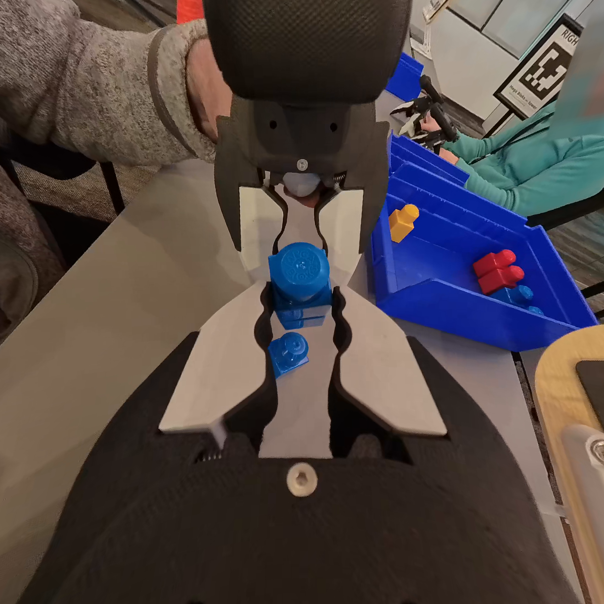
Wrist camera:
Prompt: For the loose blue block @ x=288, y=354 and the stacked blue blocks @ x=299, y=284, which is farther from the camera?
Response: the loose blue block

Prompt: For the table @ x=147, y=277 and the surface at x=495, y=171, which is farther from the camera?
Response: the surface at x=495, y=171

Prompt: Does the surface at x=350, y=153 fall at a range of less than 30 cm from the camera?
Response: yep

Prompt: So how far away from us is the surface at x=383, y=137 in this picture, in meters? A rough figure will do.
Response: approximately 0.13 m

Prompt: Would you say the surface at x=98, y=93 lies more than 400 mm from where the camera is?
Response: nope

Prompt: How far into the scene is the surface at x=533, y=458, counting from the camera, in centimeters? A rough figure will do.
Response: approximately 32 cm

